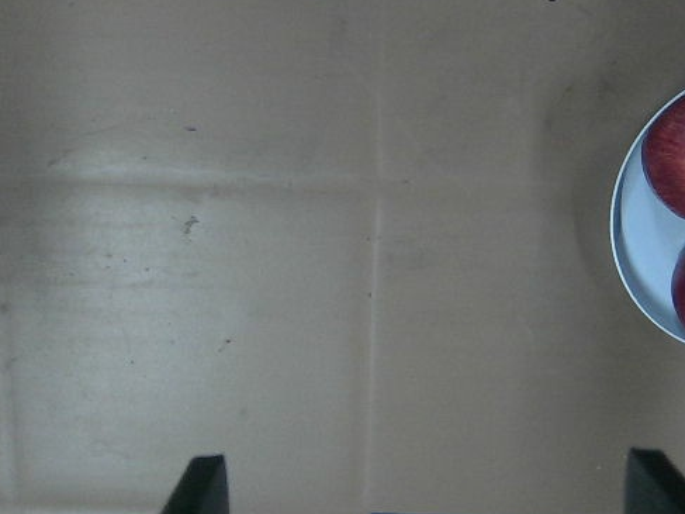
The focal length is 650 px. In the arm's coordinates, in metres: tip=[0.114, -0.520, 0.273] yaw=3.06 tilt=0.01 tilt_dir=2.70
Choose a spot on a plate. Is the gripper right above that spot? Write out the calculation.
Plate: pixel (647, 233)
Where the gripper would land: (391, 278)
Gap right in the image ≈ 0.162 m
Gap up in the image ≈ 0.027 m
Image right, in the arm's axes = (cos(yaw), sin(yaw)) = (cos(3.06), sin(3.06)) = (-0.997, 0.082)
Image up, in the arm's axes = (-sin(yaw), cos(yaw)) = (-0.082, -0.997)
Move = gap right × image right + gap up × image up = 0.162 × (-0.997, 0.082) + 0.027 × (-0.082, -0.997) = (-0.164, -0.014) m
Target = tip + move = (0.114, -0.520) + (-0.164, -0.014) = (-0.050, -0.534) m
Length of the move = √((-0.164)² + (-0.014)²) = 0.165 m
Lined up (within 0.02 m)? 0.165 ≥ 0.02, so no
